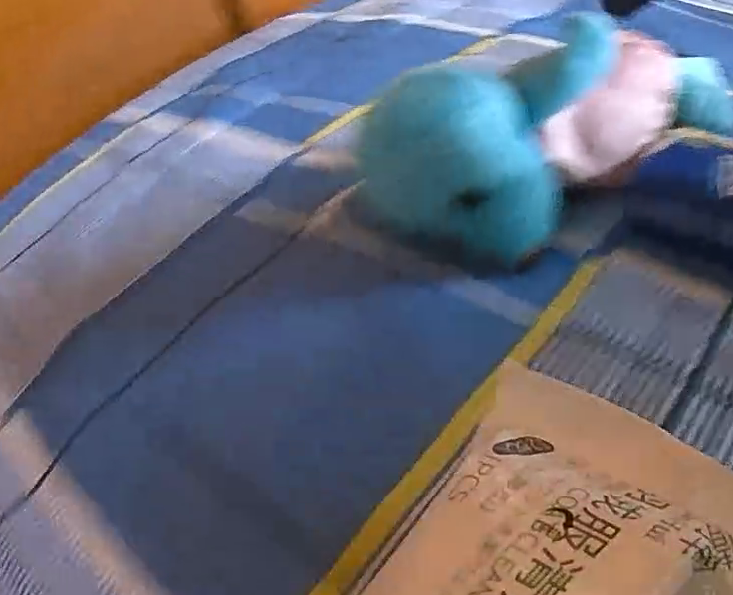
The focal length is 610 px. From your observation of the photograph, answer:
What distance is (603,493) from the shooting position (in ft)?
0.308

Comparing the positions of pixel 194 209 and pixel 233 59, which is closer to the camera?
pixel 194 209

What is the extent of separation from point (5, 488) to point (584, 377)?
0.671 feet

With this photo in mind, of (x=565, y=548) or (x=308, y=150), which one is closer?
(x=565, y=548)

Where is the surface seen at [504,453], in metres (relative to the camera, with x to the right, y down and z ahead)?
(0.026, 0.029, 0.111)

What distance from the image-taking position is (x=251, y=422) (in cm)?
18.7

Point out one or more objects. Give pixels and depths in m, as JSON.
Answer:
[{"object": "blue checked bed cover", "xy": [160, 387], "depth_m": 0.208}, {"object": "dark blue tissue pack", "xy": [731, 210], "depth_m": 0.174}]

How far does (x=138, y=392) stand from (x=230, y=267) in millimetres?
66

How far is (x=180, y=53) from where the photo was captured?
466 millimetres

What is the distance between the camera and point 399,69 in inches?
14.68

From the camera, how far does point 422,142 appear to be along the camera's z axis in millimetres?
180

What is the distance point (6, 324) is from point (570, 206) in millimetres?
261

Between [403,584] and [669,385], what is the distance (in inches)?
4.25

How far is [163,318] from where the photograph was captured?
0.773 feet

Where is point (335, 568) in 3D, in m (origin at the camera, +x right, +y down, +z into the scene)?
(-0.009, 0.067, 0.144)

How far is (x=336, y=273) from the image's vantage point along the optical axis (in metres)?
0.231

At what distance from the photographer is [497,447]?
0.374 ft
